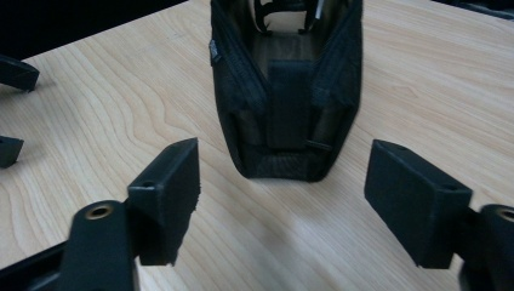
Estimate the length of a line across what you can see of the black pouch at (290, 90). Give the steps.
Actual size ≈ 7.5 cm
Edges: (215, 90), (359, 90)
Size in pixels = 359 − 215 = 144 px
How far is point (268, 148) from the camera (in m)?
0.142
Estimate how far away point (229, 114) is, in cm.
13.5
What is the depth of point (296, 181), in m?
0.166
